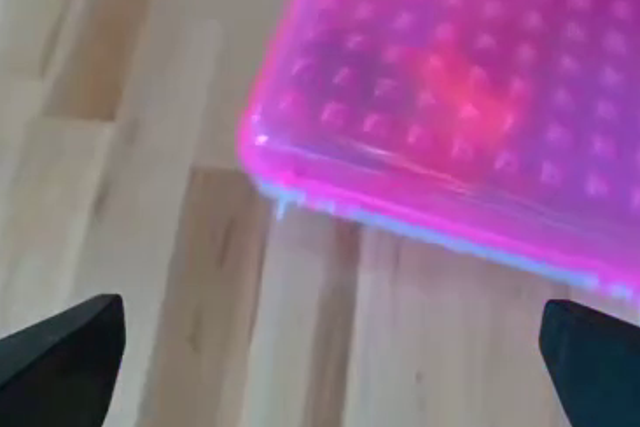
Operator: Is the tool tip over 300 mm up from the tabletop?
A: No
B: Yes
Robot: A
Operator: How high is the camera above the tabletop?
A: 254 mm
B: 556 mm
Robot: A
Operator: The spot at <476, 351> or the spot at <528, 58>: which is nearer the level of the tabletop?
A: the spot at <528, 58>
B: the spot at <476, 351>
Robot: B
